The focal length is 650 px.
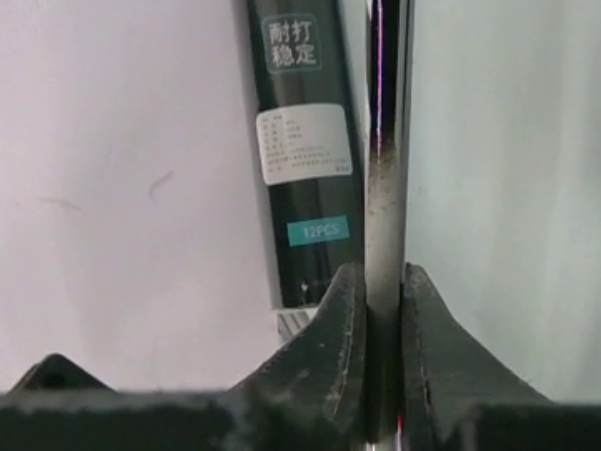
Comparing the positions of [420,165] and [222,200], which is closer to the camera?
[420,165]

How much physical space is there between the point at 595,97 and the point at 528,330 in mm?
97

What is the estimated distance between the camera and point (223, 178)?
2.288ft

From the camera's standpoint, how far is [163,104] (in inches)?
25.98

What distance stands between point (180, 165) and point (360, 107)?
327mm

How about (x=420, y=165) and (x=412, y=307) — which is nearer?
(x=412, y=307)

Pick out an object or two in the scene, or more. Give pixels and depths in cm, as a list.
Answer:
- printed cylinder (278, 52): 39.1 cm

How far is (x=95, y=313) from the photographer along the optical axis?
0.73 m

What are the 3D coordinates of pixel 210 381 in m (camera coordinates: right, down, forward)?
(-0.101, 0.181, 0.780)

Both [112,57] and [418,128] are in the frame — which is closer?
[418,128]

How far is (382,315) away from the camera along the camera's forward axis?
110mm

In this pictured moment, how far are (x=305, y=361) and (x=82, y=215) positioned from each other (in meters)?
0.64

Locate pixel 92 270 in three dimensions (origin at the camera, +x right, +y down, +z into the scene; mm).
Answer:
(-213, 46, 711)

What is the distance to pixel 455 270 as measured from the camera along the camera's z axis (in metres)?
0.30

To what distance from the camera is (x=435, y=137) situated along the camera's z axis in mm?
299

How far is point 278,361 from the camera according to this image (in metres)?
0.09

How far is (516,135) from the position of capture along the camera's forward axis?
0.760 ft

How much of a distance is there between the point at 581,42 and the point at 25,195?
0.60 meters
